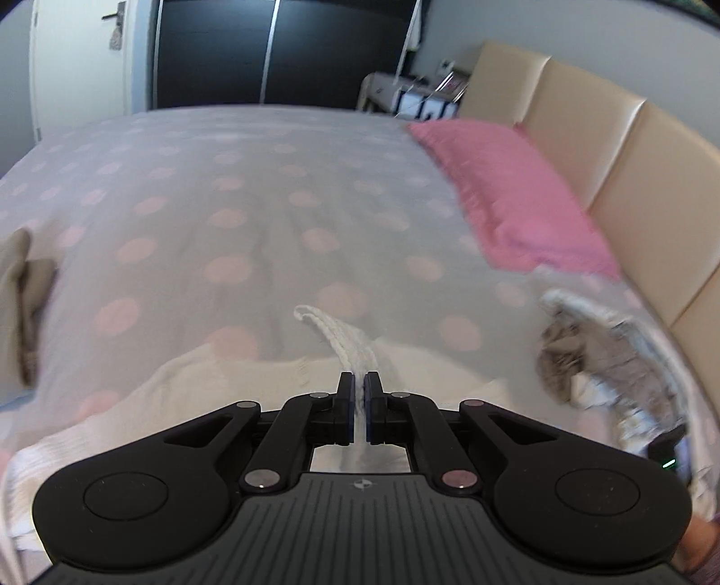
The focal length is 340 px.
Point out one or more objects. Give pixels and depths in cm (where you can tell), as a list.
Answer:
- dark wardrobe (279,49): 167.5 cm
- beige headboard (630,149): 71.5 cm
- pink pillow (508,193): 77.0 cm
- tan garment (22,293)

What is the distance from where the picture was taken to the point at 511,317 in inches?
22.05

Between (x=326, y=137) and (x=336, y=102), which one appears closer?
(x=326, y=137)

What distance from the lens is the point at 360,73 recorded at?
195.3cm

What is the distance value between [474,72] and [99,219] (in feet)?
5.498

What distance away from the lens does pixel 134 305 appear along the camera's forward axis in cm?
39.5

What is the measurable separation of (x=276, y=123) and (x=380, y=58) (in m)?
1.445

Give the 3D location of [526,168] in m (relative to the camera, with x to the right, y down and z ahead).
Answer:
(0.475, -0.383, 0.833)

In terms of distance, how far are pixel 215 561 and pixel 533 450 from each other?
2.68 inches

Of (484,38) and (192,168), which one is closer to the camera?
(192,168)

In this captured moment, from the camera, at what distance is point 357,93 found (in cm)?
206.1

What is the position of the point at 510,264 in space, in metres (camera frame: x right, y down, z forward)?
(0.327, -0.079, 0.684)

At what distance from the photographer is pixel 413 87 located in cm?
150.2

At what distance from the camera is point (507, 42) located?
1173mm

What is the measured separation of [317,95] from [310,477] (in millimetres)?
2431

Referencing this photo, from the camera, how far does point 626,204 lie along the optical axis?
77.9 cm

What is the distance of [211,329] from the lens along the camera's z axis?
0.406 meters

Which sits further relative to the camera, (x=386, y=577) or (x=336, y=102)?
(x=336, y=102)
